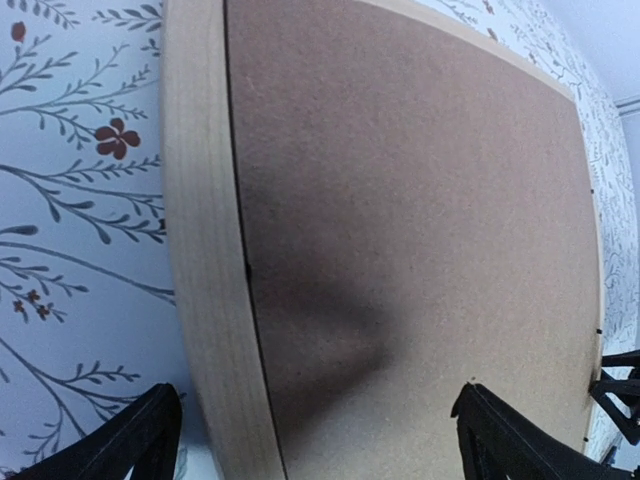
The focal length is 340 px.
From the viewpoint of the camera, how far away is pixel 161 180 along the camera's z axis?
101 mm

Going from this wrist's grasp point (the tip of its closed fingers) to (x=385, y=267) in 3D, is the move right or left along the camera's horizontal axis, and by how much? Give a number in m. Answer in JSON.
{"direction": "right", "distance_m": 0.027}

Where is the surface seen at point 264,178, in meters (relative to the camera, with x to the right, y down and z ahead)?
(-0.018, -0.020, 0.116)

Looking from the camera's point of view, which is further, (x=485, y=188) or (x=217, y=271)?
(x=485, y=188)

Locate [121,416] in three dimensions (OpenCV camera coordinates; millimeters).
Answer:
(-50, 47, 69)

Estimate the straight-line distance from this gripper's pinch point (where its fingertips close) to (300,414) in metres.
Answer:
0.025

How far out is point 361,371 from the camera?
0.127 meters

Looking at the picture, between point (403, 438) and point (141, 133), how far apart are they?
16.3 cm

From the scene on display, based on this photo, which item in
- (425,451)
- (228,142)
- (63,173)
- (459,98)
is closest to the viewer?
(63,173)

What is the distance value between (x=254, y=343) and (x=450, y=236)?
0.101 meters

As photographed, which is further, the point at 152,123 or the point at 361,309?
the point at 361,309

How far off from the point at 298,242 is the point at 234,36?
82 millimetres

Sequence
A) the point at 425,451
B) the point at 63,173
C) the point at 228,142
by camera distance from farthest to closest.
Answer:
the point at 425,451 → the point at 228,142 → the point at 63,173

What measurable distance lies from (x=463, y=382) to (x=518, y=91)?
0.195 m

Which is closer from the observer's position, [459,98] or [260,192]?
[260,192]

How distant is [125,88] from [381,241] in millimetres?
112

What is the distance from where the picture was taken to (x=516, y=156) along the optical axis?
0.618 feet

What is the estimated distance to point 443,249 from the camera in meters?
0.150

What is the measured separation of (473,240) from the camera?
6.33 inches

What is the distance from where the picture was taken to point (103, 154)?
0.092 meters

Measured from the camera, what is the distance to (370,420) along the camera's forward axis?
127 mm

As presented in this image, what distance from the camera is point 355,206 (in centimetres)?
13.1

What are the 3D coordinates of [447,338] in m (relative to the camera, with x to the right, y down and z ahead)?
(0.061, 0.049, 0.148)

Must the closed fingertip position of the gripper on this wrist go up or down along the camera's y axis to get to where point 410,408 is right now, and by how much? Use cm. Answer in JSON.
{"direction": "down", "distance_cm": 2.6}

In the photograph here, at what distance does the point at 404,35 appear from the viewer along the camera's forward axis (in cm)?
14.9

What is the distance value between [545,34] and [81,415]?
0.516 meters

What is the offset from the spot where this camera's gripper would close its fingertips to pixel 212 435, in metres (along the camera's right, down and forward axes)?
(-0.035, 0.015, 0.003)
